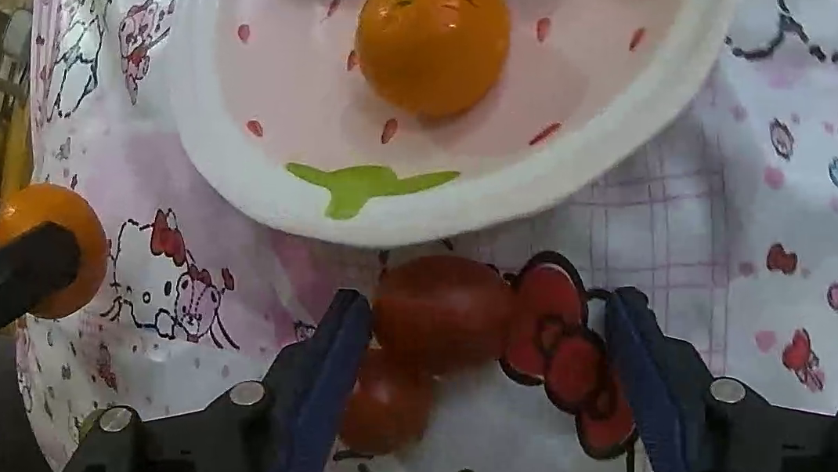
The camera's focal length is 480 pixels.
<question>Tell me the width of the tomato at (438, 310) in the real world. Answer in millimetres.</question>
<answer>Approx. 35 millimetres</answer>
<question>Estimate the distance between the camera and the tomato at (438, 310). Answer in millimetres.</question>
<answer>Approx. 117 millimetres</answer>
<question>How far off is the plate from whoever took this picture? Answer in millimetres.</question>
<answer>Approx. 133 millimetres</answer>
